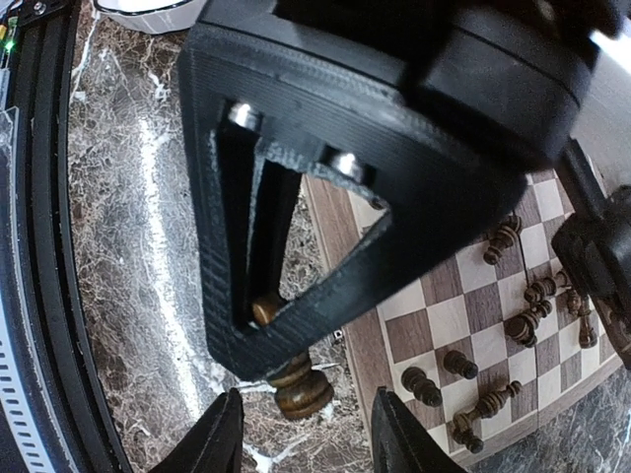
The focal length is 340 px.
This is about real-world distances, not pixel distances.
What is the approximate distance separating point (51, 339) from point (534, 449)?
451 mm

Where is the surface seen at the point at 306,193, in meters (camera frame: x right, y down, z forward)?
(0.000, -0.028, 0.216)

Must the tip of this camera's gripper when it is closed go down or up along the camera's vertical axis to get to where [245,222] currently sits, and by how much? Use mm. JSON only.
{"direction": "up", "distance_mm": 55}

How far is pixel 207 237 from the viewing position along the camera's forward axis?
73 millimetres

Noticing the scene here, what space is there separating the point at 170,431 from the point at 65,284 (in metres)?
0.14

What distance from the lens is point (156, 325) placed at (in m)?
0.22

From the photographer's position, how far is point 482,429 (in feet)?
0.68

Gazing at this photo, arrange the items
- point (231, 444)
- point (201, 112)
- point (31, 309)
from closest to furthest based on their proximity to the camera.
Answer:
point (201, 112) < point (231, 444) < point (31, 309)

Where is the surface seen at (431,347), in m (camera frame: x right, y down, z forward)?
(0.084, 0.074, 0.208)

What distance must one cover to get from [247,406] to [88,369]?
0.13m

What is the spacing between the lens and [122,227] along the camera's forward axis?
0.22 m

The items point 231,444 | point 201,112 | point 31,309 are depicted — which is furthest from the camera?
point 31,309

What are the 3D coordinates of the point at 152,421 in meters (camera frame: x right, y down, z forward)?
(-0.116, 0.139, 0.212)

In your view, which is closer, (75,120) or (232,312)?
(232,312)

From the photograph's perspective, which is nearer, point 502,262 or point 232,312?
point 232,312

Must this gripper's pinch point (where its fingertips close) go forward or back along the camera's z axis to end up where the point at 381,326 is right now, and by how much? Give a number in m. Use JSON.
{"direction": "forward", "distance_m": 0.112}

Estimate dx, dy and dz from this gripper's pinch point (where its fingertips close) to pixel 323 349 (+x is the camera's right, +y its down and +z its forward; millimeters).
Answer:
(12, 26, 132)

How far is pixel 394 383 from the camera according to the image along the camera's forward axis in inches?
8.05

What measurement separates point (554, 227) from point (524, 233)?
0.122 ft

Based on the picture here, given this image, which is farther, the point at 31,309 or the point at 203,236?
the point at 31,309

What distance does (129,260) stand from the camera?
218mm

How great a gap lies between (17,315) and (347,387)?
0.27 m

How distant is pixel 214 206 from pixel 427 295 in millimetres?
177

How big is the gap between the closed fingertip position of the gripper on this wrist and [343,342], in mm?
133

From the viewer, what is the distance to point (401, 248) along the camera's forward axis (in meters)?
0.05

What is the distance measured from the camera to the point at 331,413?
224 mm

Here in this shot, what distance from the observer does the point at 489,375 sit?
0.688 feet
